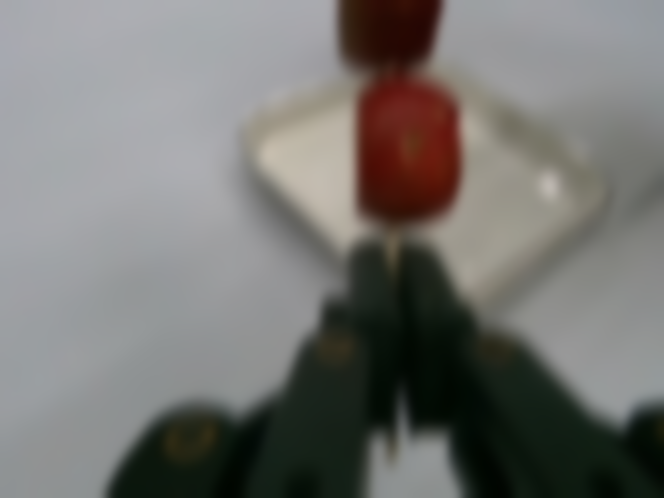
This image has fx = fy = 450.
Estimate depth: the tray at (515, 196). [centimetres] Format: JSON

{"answer_cm": 23.6}

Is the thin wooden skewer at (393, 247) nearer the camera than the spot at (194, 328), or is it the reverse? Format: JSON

{"answer": "thin wooden skewer at (393, 247)"}

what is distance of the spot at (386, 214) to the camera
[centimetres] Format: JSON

{"answer_cm": 8.8}

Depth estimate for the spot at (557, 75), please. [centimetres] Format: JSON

{"answer_cm": 32.3}

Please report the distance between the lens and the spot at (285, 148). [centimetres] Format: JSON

{"answer_cm": 24.1}

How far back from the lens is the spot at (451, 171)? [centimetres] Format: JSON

{"answer_cm": 8.5}

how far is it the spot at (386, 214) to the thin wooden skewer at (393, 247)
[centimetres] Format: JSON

{"answer_cm": 1.1}

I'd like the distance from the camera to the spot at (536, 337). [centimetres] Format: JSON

{"answer_cm": 18.7}

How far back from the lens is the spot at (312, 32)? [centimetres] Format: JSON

{"answer_cm": 32.6}

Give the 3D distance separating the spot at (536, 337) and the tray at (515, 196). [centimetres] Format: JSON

{"answer_cm": 8.2}

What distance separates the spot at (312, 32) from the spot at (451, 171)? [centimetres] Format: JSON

{"answer_cm": 28.2}

